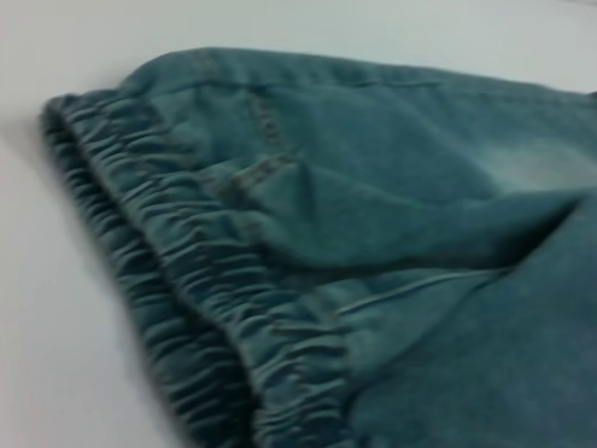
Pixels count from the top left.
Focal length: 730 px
Input: What's the camera's distance to the point at (78, 185), in cm?
Output: Around 27.8 centimeters
Input: Where in the image do you see the waist, and how far from the camera (in cm)? Answer n/a if you can't see it.
Output: (208, 302), 24.8 centimeters
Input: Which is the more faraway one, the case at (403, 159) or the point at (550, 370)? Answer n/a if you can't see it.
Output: n/a
